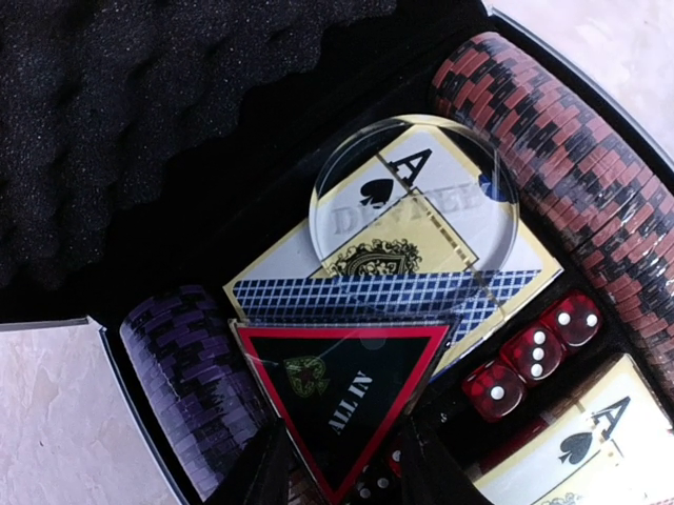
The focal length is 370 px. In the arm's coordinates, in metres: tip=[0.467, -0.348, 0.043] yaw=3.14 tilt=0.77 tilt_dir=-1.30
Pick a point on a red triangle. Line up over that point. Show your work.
Red triangle: at (343, 395)
Going straight down, the gripper lands at: (342, 436)
Offset right in the picture ≈ 0.002 m
Offset up in the picture ≈ 0.012 m
Picture right, in the arm's axes = (cos(yaw), sin(yaw)) = (cos(3.14), sin(3.14)) = (-1.000, 0.002)
Picture up, in the arm's axes = (-sin(yaw), cos(yaw)) = (-0.002, -1.000)
Move = offset right × picture right + offset up × picture up = 0.002 × (-1.000, 0.002) + 0.012 × (-0.002, -1.000) = (-0.002, -0.012) m
New position = tip + move = (0.467, -0.348) + (-0.002, -0.012) = (0.465, -0.360) m
Length of the move = √((-0.002)² + (-0.012)²) = 0.012 m
Lined up before the move (within 0.02 m)? 0.012 < 0.02, so yes
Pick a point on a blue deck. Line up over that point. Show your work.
Blue deck: at (358, 289)
Going straight down, the gripper lands at: (342, 436)
Offset right in the picture ≈ 0.005 m
Offset up in the picture ≈ 0.042 m
Picture right, in the arm's axes = (cos(yaw), sin(yaw)) = (cos(3.14), sin(3.14)) = (-1.000, 0.002)
Picture up, in the arm's axes = (-sin(yaw), cos(yaw)) = (-0.002, -1.000)
Move = offset right × picture right + offset up × picture up = 0.005 × (-1.000, 0.002) + 0.042 × (-0.002, -1.000) = (-0.005, -0.042) m
New position = tip + move = (0.467, -0.348) + (-0.005, -0.042) = (0.462, -0.390) m
Length of the move = √((-0.005)² + (-0.042)²) = 0.042 m
Lined up before the move (within 0.02 m)? 0.042 ≥ 0.02, so no
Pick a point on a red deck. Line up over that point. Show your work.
Red deck: at (578, 442)
Going straight down, the gripper lands at: (342, 436)
Offset right in the picture ≈ 0.068 m
Offset up in the picture ≈ -0.009 m
Picture right, in the arm's axes = (cos(yaw), sin(yaw)) = (cos(3.14), sin(3.14)) = (-1.000, 0.002)
Picture up, in the arm's axes = (-sin(yaw), cos(yaw)) = (-0.002, -1.000)
Move = offset right × picture right + offset up × picture up = 0.068 × (-1.000, 0.002) + (-0.009) × (-0.002, -1.000) = (-0.068, 0.009) m
New position = tip + move = (0.467, -0.348) + (-0.068, 0.009) = (0.399, -0.339) m
Length of the move = √((-0.068)² + 0.009²) = 0.069 m
Lined up before the move (within 0.02 m)? 0.069 ≥ 0.02, so no
